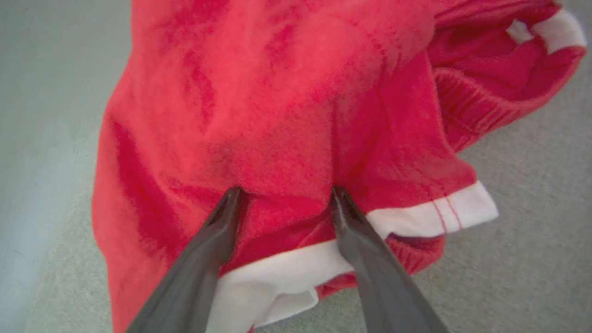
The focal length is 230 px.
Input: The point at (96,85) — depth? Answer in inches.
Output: 20.4in
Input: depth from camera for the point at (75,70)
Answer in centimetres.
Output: 51.8cm
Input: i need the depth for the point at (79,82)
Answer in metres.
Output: 0.516m
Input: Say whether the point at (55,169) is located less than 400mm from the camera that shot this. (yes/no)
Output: No
